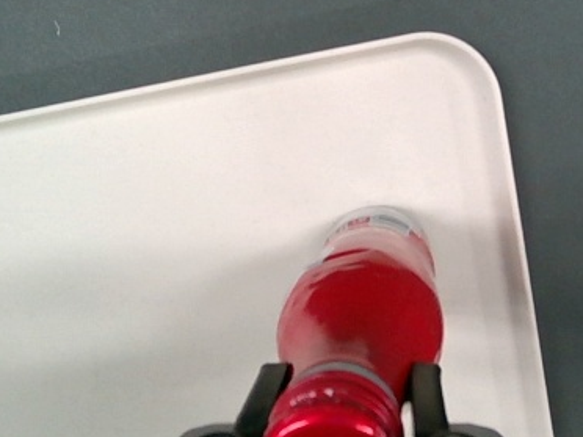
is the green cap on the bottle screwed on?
The cap isn't green, it's red.

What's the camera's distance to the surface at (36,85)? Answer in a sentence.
The depth is 312 mm.

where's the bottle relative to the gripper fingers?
between the two fingers

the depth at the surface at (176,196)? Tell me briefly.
Roughly 310 mm.

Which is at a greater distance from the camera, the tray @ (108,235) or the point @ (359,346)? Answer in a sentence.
The tray is the farther one.

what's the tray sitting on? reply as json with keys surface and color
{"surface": "flat surface", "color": "dark grey"}

